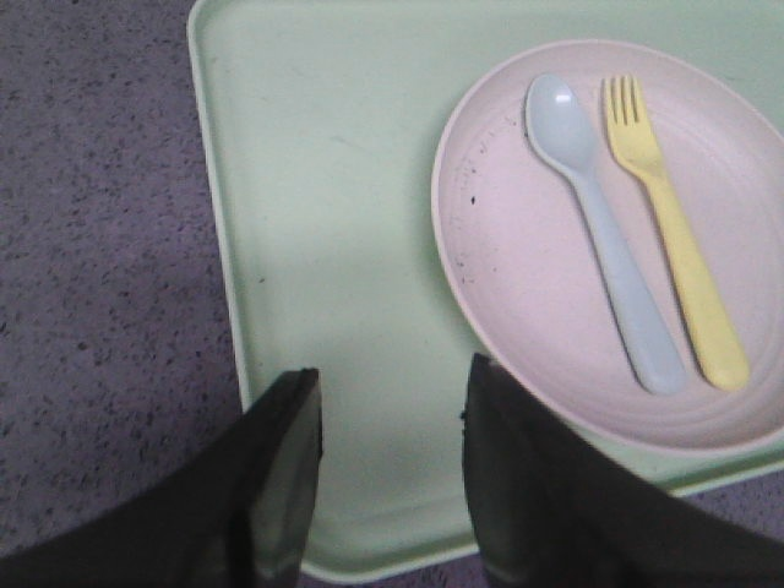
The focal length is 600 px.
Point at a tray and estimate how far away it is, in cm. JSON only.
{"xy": [327, 98], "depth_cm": 28.2}
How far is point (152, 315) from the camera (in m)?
0.232
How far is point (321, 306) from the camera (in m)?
0.246
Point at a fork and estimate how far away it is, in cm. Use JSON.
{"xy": [717, 346], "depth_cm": 27.0}
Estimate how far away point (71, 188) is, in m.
0.243
